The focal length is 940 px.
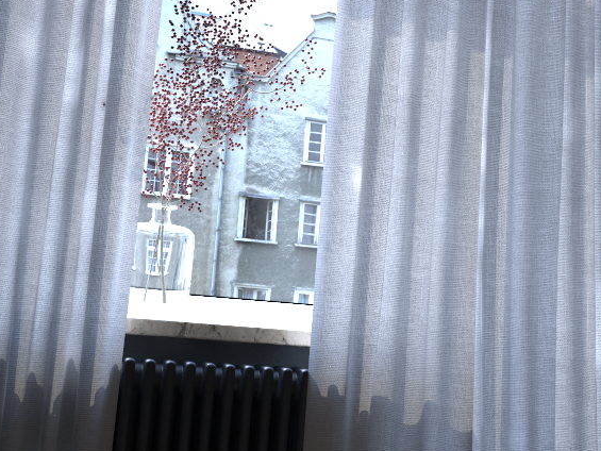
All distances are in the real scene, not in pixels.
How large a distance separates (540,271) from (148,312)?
982 millimetres

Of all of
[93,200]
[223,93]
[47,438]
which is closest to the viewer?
[47,438]

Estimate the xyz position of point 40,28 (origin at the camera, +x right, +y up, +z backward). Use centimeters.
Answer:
(-59, 45, -218)

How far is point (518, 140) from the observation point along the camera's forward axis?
2436mm

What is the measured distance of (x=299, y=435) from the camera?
2.25 metres

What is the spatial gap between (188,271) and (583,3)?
1248mm

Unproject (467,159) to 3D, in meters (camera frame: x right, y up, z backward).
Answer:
(0.42, 0.17, -2.35)

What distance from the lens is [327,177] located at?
2.31 metres

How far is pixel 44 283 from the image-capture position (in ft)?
6.95

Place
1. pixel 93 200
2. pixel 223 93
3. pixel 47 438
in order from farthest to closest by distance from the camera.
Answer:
1. pixel 223 93
2. pixel 93 200
3. pixel 47 438

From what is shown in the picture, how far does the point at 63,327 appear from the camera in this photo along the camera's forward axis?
2.07m

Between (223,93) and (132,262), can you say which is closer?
(132,262)

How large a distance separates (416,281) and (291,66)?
2.60 feet

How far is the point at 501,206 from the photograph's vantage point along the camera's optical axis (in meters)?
2.35

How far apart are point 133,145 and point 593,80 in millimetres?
1193

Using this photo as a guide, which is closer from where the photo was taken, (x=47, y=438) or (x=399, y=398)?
(x=47, y=438)

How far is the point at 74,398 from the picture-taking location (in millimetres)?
2134

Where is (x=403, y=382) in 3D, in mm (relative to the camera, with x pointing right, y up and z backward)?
(248, -377, -2258)

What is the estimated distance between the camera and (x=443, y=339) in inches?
91.4

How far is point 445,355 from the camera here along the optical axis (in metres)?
2.31

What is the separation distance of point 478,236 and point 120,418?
0.97 meters

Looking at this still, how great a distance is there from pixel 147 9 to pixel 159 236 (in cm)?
54

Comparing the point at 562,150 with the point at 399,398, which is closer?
the point at 399,398
